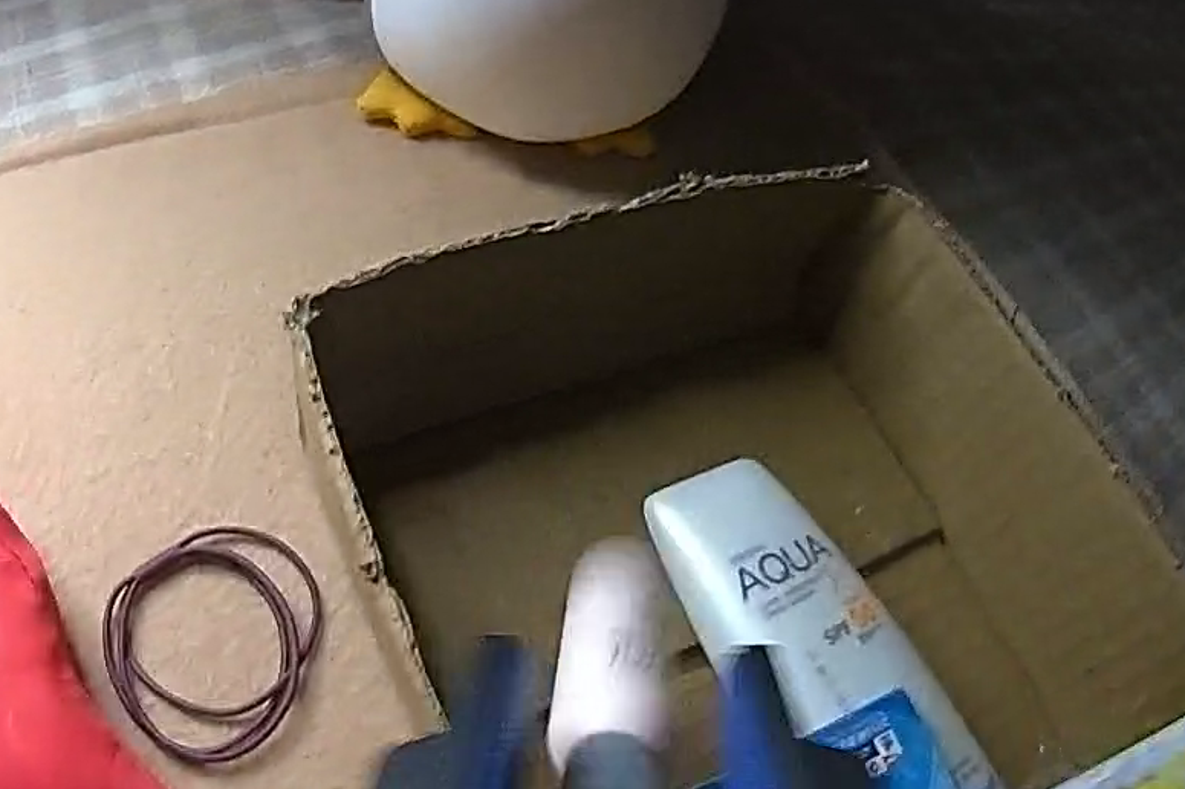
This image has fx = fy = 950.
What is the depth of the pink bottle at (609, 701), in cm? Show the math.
True size: about 1.5 cm
Edges: (550, 699), (668, 703)
Size in the image = sqrt((668 - 550)^2 + (703 - 699)^2) = 118 px
Depth = focal length * true size / size in the image = 950 * 1.5 / 118 = 12.1 cm
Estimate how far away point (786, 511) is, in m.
0.230
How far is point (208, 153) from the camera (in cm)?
28.3
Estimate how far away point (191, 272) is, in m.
0.257
